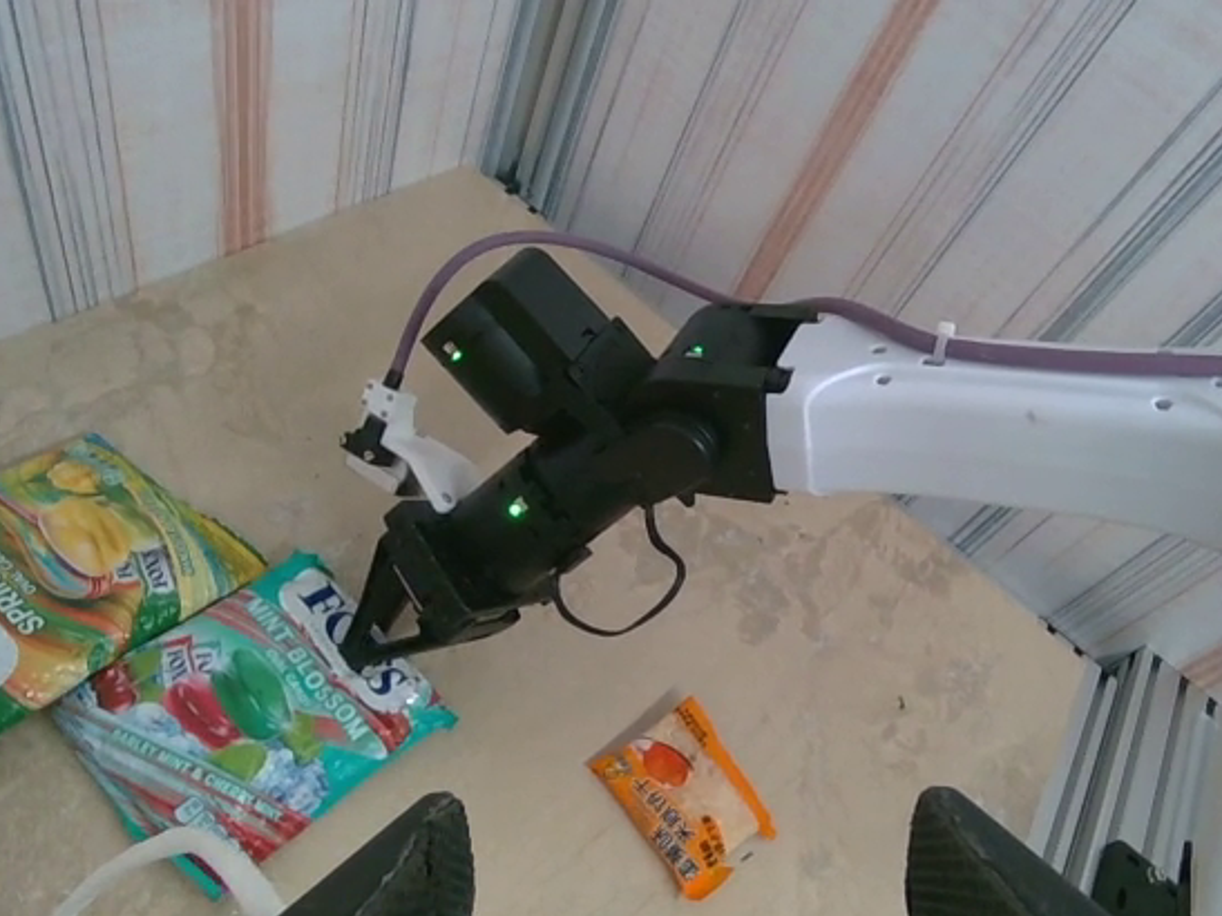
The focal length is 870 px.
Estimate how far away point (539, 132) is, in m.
0.800
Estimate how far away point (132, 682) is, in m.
0.420
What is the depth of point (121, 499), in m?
0.468
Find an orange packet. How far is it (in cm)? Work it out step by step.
Location: (669, 769)
Opposite edges: (637, 725), (738, 861)
Size in the image = sqrt((738 - 637)^2 + (861 - 725)^2) = 169 px
Physical size ≈ 10.0 cm
Distance = focal length * physical size / size in the image = 870 * 10.0 / 169 = 51.5 cm
